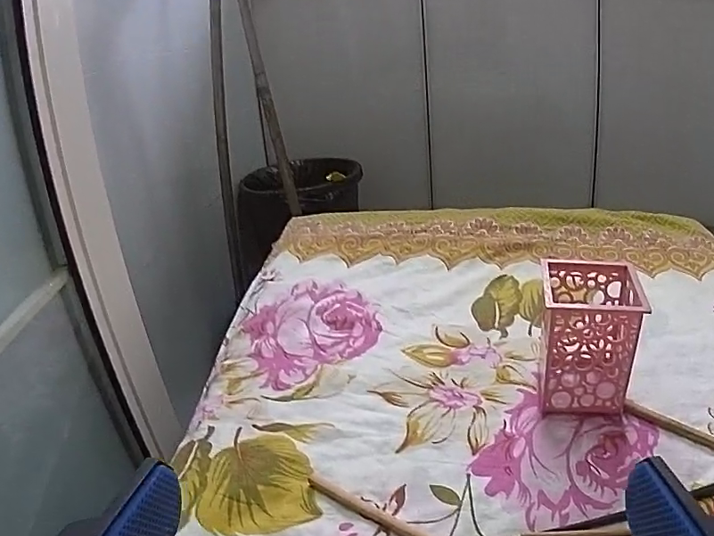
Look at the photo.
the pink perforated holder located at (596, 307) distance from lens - 37 cm
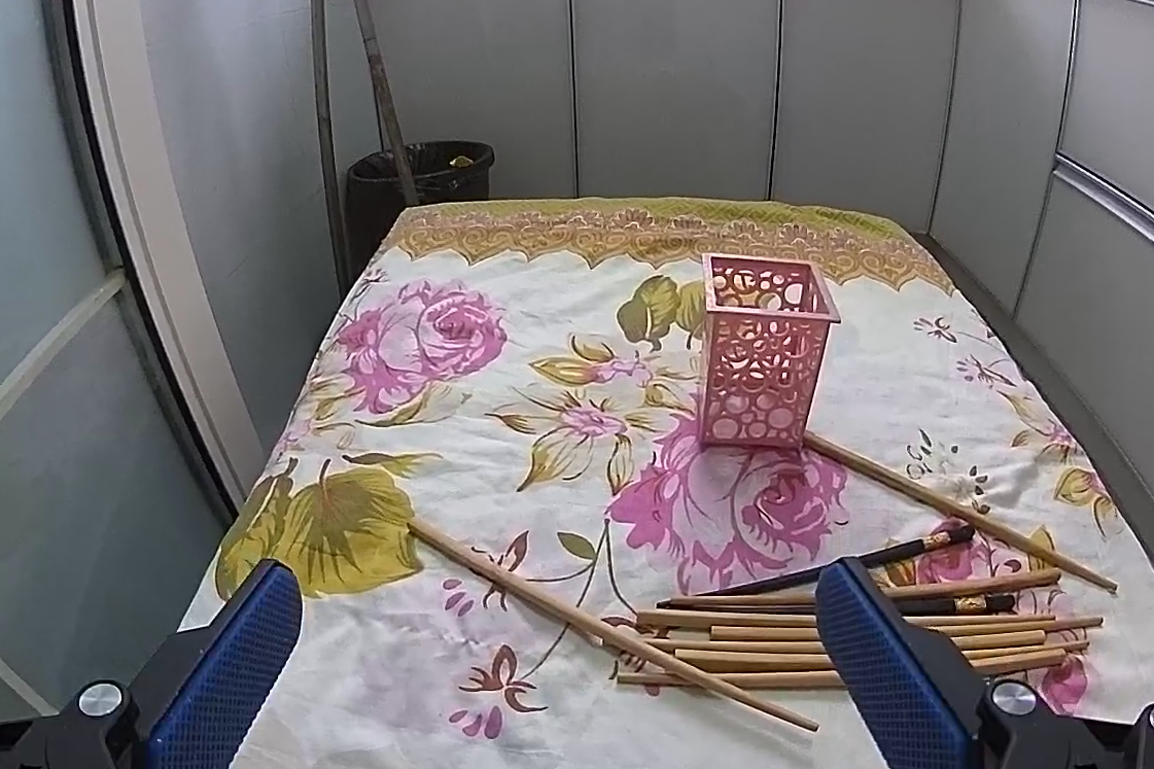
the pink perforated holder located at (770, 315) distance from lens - 33 cm
